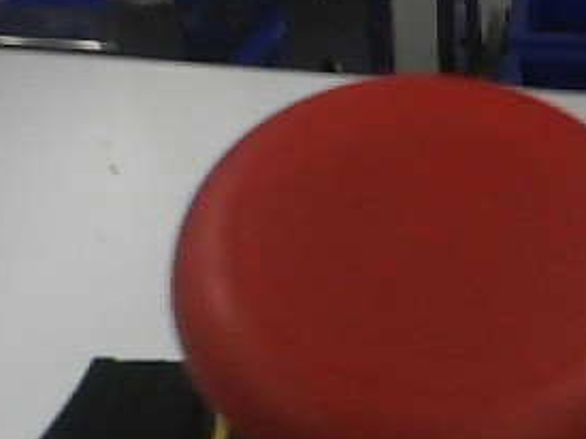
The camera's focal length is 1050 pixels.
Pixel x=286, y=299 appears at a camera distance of 7.6 centimeters.
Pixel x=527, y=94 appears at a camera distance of 8.7 centimeters.
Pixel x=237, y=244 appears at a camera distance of 7.8 centimeters.
